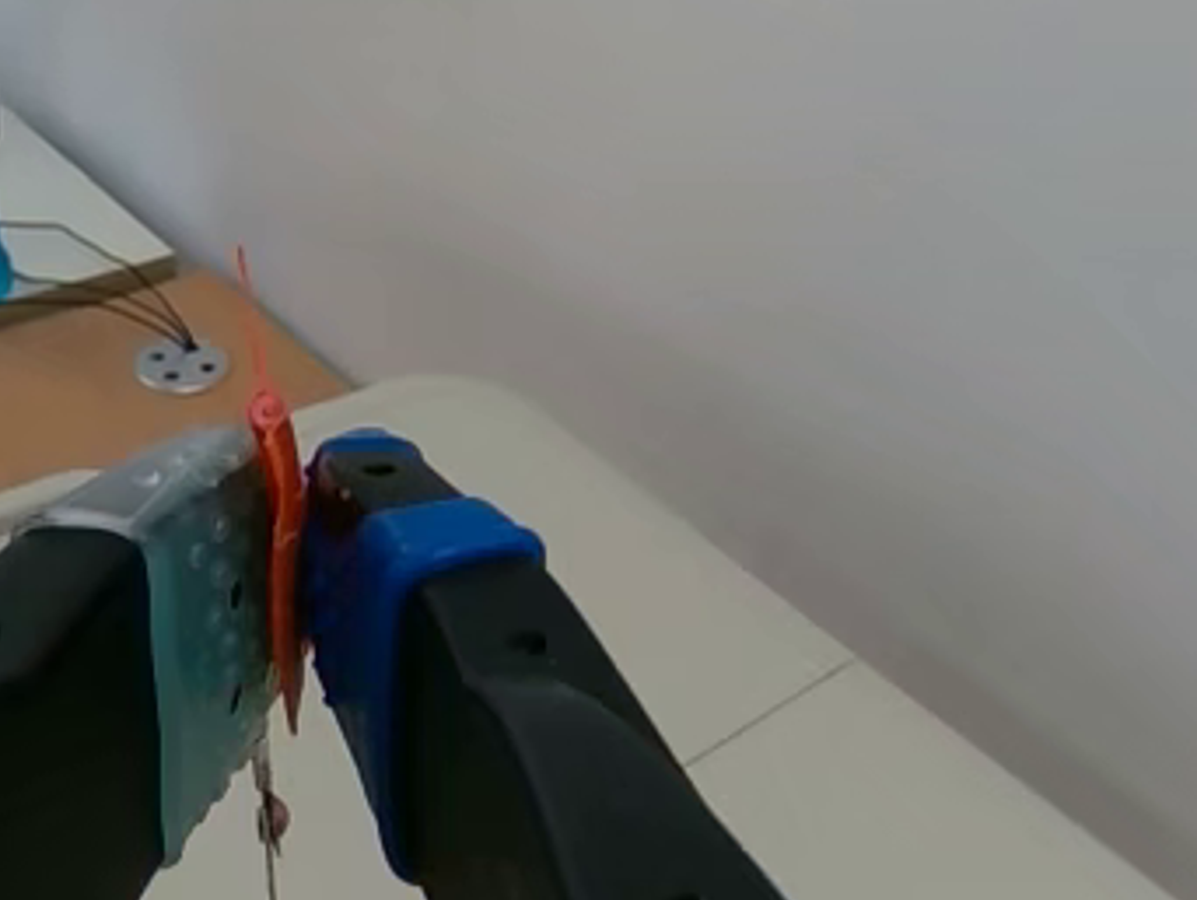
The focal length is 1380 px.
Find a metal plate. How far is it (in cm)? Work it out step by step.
Pixel: (169, 369)
Opposite edges: (138, 367), (229, 367)
Span in the image = 229 - 138 = 91 px
Real span ~ 7.1 cm
Distance = focal length * real span / span in the image = 1380 * 7.1 / 91 = 107.7 cm
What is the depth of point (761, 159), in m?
0.706
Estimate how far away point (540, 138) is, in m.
0.829
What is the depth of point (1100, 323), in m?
0.590
